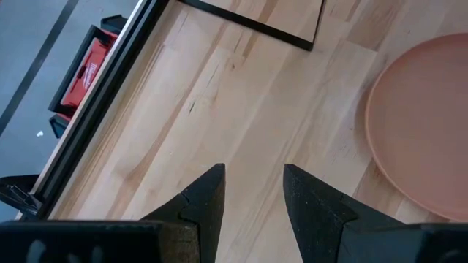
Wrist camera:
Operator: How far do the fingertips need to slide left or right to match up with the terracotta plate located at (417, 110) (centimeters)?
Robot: 19 centimeters to the right
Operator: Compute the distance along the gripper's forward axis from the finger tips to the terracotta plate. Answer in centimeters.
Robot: 15 centimeters
